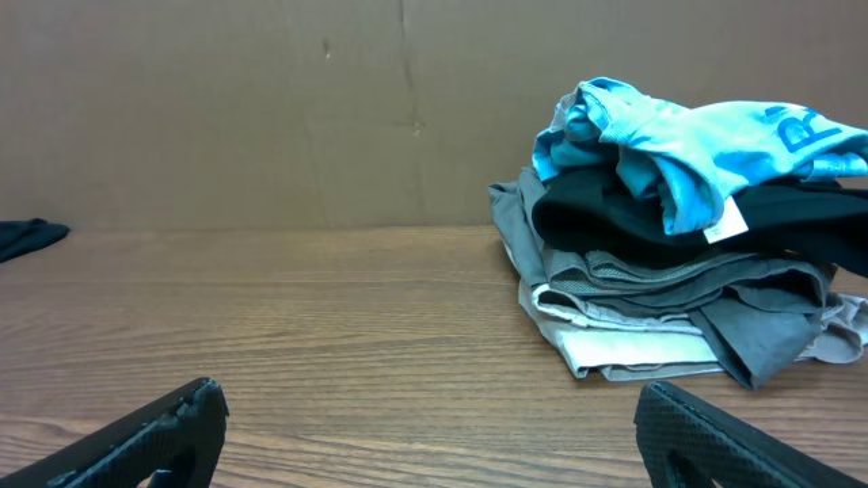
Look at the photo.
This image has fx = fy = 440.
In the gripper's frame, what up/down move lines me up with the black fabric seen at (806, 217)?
3.4 cm down
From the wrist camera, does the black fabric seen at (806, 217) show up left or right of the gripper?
right
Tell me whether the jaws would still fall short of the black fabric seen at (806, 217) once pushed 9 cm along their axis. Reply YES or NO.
YES
